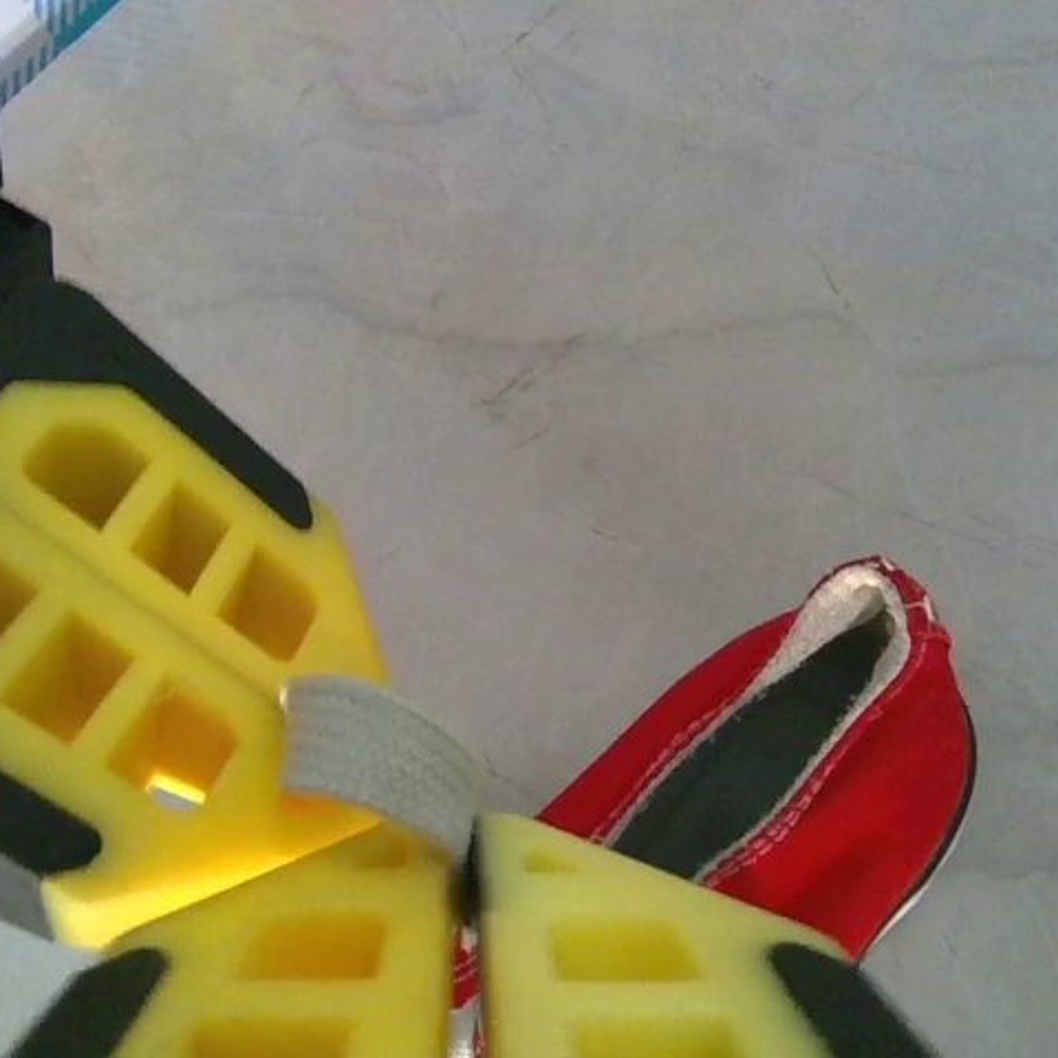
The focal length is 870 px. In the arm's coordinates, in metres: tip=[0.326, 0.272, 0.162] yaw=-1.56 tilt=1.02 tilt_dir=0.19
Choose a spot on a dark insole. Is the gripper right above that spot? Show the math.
Dark insole: at (739, 772)
Where the gripper would land: (634, 962)
Error right in the picture ≈ 0.031 m
Error up in the picture ≈ 0.030 m
Picture right, in the arm's axes = (cos(yaw), sin(yaw)) = (cos(-1.56), sin(-1.56)) = (0.011, -1.000)
Picture up, in the arm's axes = (-sin(yaw), cos(yaw)) = (1.000, 0.011)
Move = error right · picture right + error up · picture up = 0.031 · (0.011, -1.000) + 0.030 · (1.000, 0.011) = (0.030, -0.031) m
Goal = tip + move = (0.326, 0.272) + (0.030, -0.031) = (0.356, 0.241) m
Distance to move = √(0.030² + (-0.031)²) = 0.043 m
Lined up (within 0.02 m)? 0.043 ≥ 0.02, so no
